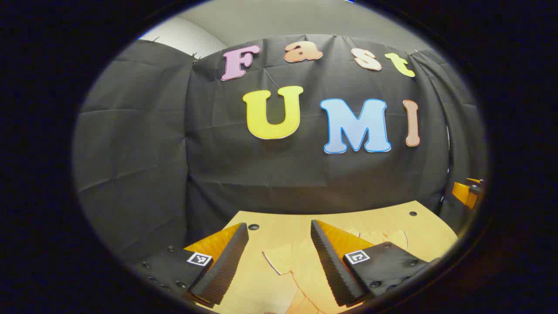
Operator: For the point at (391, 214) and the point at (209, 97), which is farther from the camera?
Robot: The point at (209, 97)
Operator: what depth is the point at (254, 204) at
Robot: 31.5 inches
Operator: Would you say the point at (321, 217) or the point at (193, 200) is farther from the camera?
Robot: The point at (193, 200)
